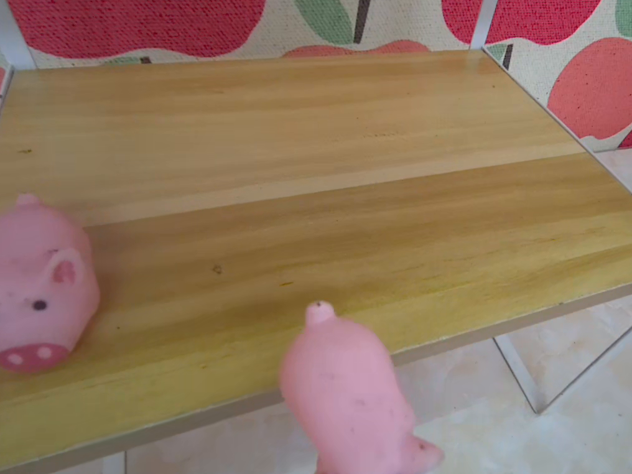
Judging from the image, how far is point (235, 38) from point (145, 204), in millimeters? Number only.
215

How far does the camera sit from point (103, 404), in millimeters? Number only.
128

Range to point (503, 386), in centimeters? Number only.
30.2

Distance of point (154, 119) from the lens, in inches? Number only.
8.5

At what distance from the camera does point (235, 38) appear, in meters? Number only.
0.346

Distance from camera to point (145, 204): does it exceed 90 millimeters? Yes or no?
yes

